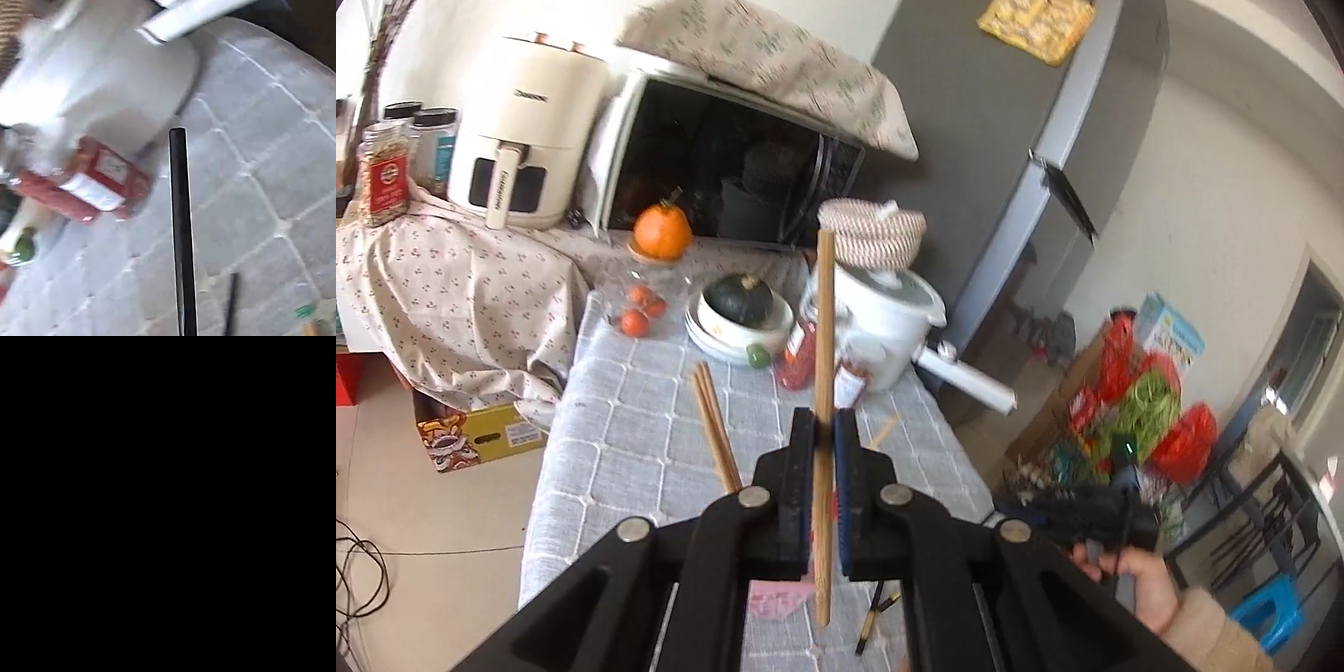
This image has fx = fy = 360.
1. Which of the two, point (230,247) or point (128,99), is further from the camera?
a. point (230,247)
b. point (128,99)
b. point (128,99)
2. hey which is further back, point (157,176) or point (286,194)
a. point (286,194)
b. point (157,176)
b. point (157,176)
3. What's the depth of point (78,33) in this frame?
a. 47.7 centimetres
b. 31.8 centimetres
b. 31.8 centimetres
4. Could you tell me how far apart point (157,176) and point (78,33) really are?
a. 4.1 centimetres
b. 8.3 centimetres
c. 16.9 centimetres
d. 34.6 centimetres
c. 16.9 centimetres
